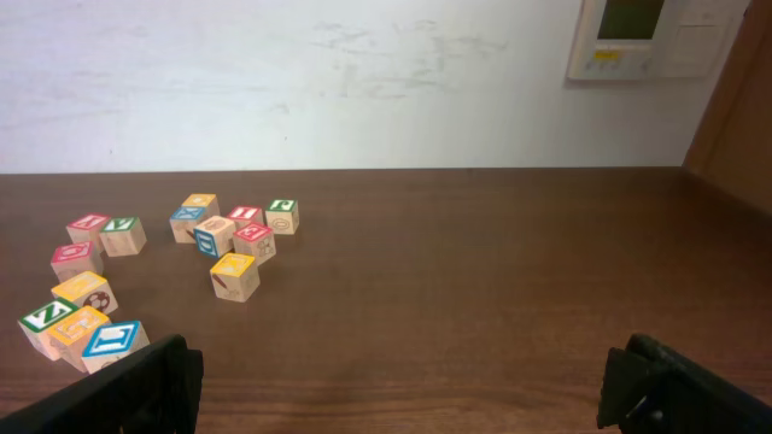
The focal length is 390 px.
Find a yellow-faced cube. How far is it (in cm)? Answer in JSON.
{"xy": [234, 271], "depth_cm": 34.9}
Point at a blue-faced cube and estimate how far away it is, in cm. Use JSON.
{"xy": [118, 338], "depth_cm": 28.0}
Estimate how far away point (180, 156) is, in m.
0.60
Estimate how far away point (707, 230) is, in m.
0.48
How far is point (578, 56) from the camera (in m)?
0.56
